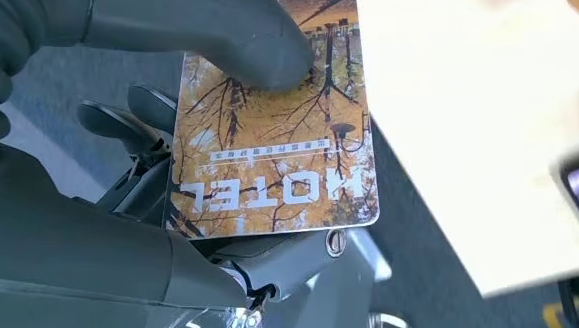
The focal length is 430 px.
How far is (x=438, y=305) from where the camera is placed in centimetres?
146.4

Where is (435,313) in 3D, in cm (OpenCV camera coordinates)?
(50.7, 51.8, 149.0)

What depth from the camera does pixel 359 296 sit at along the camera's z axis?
129.4 cm

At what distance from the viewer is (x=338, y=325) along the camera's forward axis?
115.7 centimetres

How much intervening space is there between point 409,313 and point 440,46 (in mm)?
1429

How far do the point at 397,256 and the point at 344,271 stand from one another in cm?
18.8

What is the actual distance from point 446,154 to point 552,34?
0.104 metres

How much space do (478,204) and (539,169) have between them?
5.2cm

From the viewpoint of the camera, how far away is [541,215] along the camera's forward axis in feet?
1.112

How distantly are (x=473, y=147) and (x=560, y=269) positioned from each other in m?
0.174

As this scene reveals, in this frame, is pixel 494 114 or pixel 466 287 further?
pixel 466 287

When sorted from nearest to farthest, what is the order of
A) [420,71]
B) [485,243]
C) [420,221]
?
[420,71] → [485,243] → [420,221]

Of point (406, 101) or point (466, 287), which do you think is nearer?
point (406, 101)

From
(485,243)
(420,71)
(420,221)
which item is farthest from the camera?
(420,221)

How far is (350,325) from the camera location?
120.8cm

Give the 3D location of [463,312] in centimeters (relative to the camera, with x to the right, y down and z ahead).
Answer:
(59.5, 50.7, 146.1)

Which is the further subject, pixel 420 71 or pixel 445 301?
pixel 445 301

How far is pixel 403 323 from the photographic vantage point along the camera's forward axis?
1.549 metres

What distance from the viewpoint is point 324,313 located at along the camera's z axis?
3.948 feet

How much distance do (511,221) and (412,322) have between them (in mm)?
1327

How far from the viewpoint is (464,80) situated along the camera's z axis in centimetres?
27.0

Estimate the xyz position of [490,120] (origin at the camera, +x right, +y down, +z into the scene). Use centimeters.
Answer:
(13.7, -3.0, 28.6)

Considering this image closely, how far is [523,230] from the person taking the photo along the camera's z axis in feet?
1.151
